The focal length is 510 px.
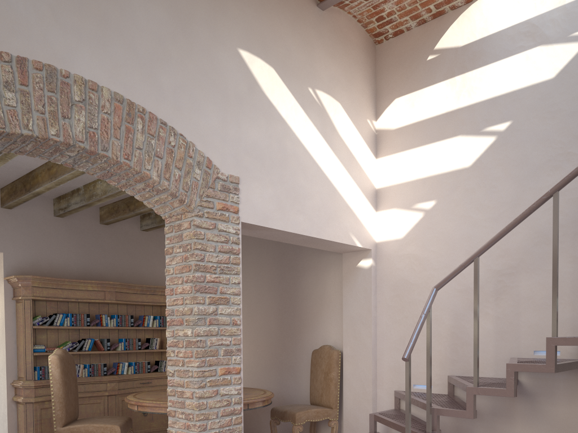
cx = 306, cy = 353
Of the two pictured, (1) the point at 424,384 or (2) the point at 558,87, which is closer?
(2) the point at 558,87

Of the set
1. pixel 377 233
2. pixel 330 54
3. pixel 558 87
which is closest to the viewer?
pixel 558 87

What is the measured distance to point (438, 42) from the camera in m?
4.88

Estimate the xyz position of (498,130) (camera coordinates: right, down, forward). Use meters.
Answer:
(1.70, -1.97, 4.53)

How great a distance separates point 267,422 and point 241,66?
13.4 feet

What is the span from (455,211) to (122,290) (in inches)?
151

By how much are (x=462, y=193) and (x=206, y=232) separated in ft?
8.15

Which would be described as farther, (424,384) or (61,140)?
(424,384)

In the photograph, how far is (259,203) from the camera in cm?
416

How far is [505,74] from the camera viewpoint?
4.47 m

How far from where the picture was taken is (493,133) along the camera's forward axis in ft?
14.9

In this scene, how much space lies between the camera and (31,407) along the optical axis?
5.34 m

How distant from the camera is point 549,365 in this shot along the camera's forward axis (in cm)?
343

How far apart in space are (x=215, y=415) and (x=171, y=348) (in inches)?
24.6

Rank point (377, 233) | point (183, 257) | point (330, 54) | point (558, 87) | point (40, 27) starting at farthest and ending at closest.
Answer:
point (377, 233) > point (330, 54) > point (558, 87) > point (183, 257) > point (40, 27)

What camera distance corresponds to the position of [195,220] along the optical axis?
368cm

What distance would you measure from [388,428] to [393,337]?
96cm

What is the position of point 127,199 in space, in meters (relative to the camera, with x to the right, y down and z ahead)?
(-1.99, -1.72, 5.71)

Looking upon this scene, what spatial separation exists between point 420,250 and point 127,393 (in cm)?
377

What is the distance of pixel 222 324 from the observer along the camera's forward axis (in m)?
3.88

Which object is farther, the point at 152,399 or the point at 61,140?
the point at 152,399

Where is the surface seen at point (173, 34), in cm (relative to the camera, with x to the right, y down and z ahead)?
(-92, -221, 354)

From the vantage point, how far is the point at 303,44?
4.53 meters
